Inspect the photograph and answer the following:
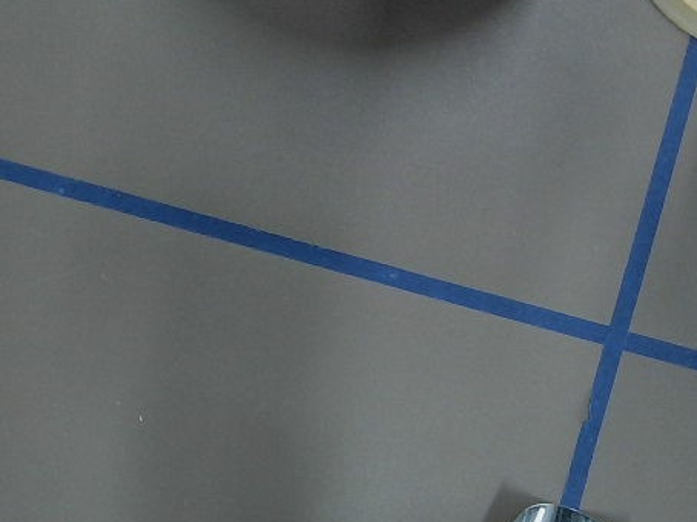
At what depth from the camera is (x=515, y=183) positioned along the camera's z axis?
35.6 cm

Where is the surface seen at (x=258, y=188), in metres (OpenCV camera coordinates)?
(-0.045, -0.036, 0.360)

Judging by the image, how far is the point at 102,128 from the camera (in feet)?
1.19

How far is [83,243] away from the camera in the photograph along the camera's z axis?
14.23 inches

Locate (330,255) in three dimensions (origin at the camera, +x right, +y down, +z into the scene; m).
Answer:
(-0.009, -0.003, 0.358)

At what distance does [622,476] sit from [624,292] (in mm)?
94

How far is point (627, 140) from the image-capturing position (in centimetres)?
35.5

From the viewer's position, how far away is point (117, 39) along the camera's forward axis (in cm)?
36.4

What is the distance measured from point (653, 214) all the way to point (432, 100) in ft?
0.41

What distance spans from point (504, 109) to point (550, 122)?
24mm

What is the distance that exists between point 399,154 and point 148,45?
0.447 ft

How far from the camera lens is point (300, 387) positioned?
35.6 centimetres

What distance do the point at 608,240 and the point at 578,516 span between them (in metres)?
0.14

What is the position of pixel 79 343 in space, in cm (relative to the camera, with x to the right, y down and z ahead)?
(-13.3, 4.1, 36.0)

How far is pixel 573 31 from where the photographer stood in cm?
35.8

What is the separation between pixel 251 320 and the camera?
0.36 meters

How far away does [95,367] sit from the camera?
1.179 ft

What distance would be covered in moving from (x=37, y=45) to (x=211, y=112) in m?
0.09
